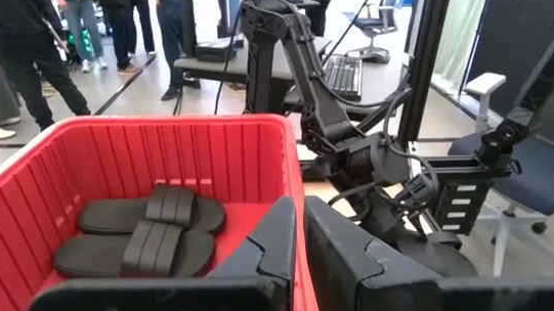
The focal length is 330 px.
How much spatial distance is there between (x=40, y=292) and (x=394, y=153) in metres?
0.61

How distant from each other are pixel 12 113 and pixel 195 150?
8.946 feet

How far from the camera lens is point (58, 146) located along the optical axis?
56.5cm

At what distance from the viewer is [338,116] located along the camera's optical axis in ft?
1.81

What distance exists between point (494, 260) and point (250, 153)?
1.53m

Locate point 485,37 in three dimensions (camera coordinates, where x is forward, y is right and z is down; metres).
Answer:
(3.196, 2.007, -1.138)

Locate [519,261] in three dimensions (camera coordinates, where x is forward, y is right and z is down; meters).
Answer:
(1.671, 1.199, 0.524)

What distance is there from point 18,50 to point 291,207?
8.563ft

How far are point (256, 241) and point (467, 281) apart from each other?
44 mm

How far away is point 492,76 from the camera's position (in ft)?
5.35

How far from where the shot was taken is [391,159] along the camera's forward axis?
1.697 feet

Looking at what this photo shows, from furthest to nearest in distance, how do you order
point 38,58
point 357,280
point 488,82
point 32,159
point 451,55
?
point 451,55 → point 38,58 → point 488,82 → point 32,159 → point 357,280

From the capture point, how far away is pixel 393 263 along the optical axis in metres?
0.06

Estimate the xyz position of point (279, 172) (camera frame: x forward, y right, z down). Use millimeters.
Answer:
(596, 3, 30)

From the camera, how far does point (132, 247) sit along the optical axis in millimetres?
523

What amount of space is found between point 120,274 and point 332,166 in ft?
1.23

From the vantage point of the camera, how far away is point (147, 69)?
3948 mm

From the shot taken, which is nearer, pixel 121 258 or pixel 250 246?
pixel 250 246

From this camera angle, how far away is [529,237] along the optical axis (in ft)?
5.74

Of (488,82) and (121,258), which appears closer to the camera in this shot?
(121,258)

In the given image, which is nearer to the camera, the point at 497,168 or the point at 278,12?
the point at 278,12

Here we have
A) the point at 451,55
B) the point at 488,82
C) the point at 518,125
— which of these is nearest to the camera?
the point at 518,125

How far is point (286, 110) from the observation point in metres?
1.09
